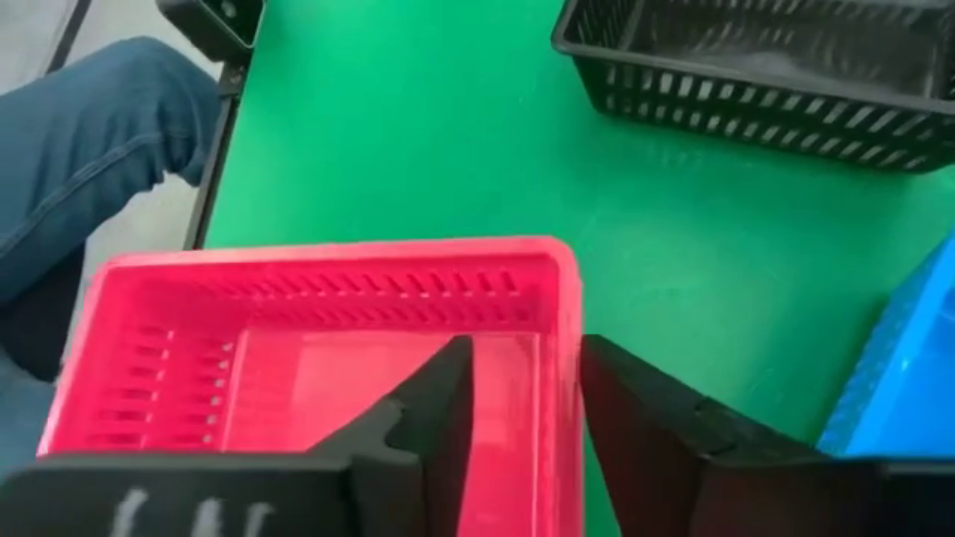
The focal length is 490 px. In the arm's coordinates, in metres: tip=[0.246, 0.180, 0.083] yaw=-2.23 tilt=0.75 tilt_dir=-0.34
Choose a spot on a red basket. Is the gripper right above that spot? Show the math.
Red basket: pixel (243, 345)
Where the gripper would land: (568, 392)
Error right in the image ≈ -0.125 m
Error up in the image ≈ 0.018 m
Image right, in the arm's axes = (cos(yaw), sin(yaw)) = (cos(-2.23), sin(-2.23)) = (-0.612, -0.790)
Image up, in the arm's axes = (-sin(yaw), cos(yaw)) = (0.790, -0.612)
Move = error right × image right + error up × image up = -0.125 × (-0.612, -0.790) + 0.018 × (0.790, -0.612) = (0.091, 0.088) m
New position = tip + move = (0.246, 0.180) + (0.091, 0.088) = (0.337, 0.268) m
Length of the move = √(0.091² + 0.088²) = 0.127 m
Lined up (within 0.02 m)? 0.127 ≥ 0.02, so no
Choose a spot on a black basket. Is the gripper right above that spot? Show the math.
Black basket: pixel (808, 52)
Where the gripper would land: (568, 392)
Error right in the image ≈ 0.108 m
Error up in the image ≈ 0.137 m
Image right, in the arm's axes = (cos(yaw), sin(yaw)) = (cos(-2.23), sin(-2.23)) = (-0.612, -0.790)
Image up, in the arm's axes = (-sin(yaw), cos(yaw)) = (0.790, -0.612)
Move = error right × image right + error up × image up = 0.108 × (-0.612, -0.790) + 0.137 × (0.790, -0.612) = (0.042, -0.169) m
New position = tip + move = (0.246, 0.180) + (0.042, -0.169) = (0.288, 0.011) m
Length of the move = √(0.042² + (-0.169)²) = 0.174 m
Lined up (within 0.02 m)? 0.174 ≥ 0.02, so no
